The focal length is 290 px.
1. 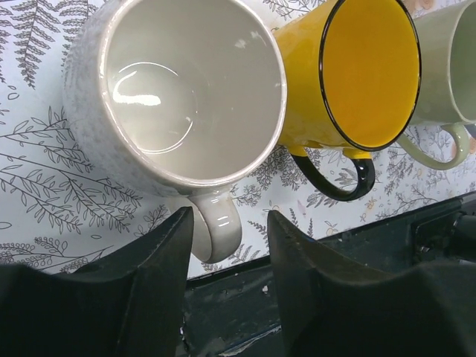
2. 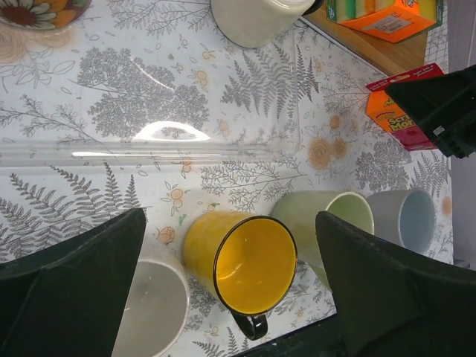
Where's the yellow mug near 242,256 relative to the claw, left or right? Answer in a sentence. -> The side of the gripper that the yellow mug near 242,256 is on is the right.
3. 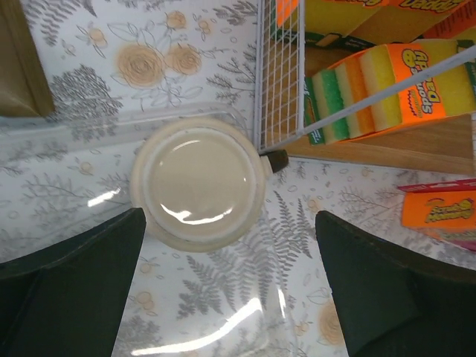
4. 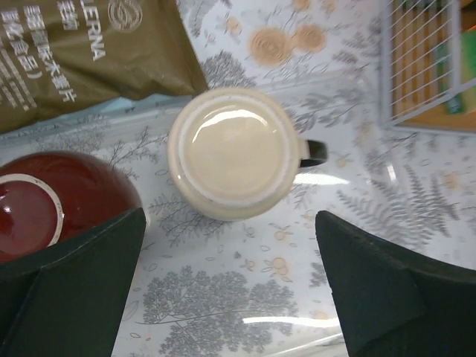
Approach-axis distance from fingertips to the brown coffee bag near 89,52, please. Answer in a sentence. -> The fingertips would draw level with the brown coffee bag near 89,52 after a forward move of 13.0cm.
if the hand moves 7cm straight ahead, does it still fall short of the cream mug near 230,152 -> no
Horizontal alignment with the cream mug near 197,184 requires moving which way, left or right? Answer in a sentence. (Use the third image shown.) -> Compared with the jaws, the cream mug near 197,184 is off to the left.
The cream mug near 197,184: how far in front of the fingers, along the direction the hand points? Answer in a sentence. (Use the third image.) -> The fingertips would draw level with the cream mug near 197,184 after a forward move of 2.7cm.
